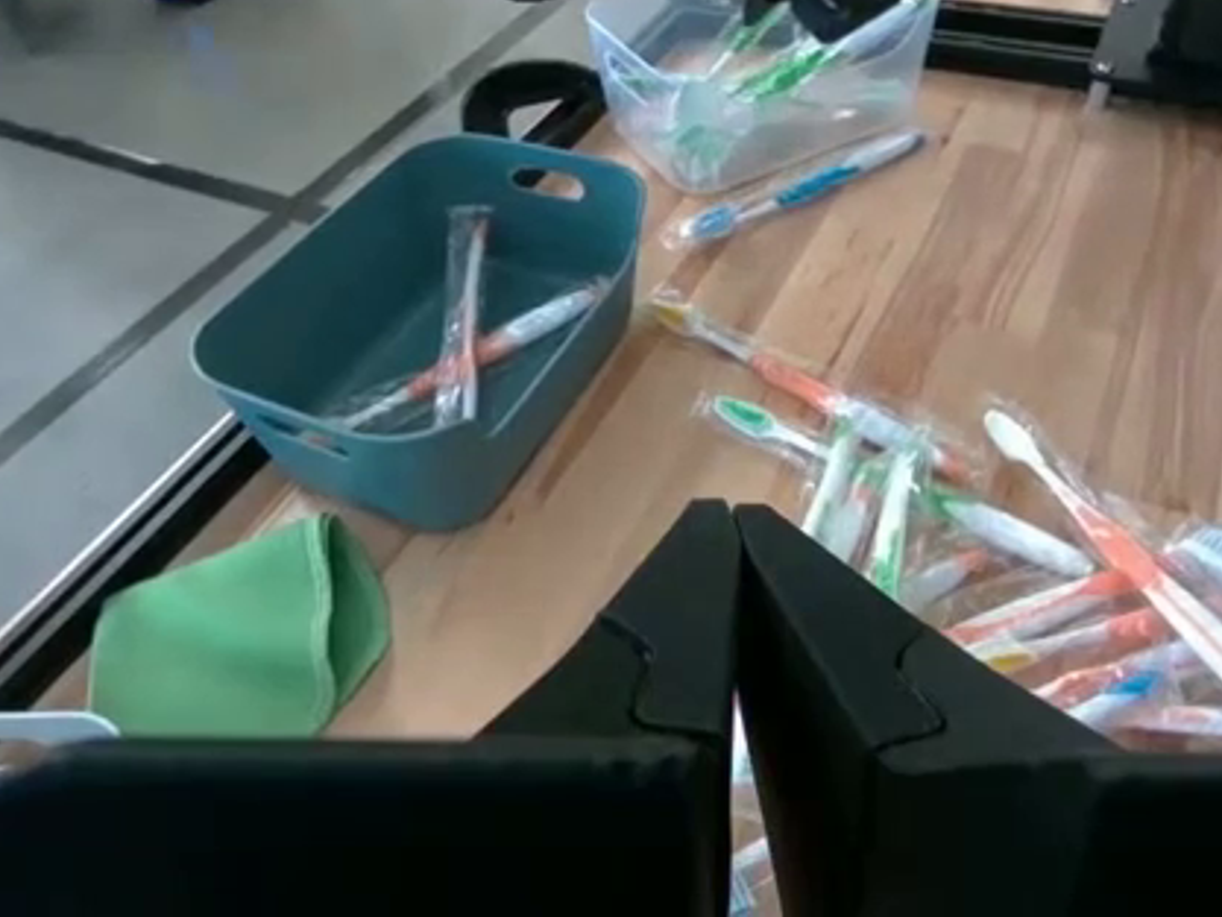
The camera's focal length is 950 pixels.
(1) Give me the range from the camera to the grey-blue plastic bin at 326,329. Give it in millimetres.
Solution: about 472 millimetres
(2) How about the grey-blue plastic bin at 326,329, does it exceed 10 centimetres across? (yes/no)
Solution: yes
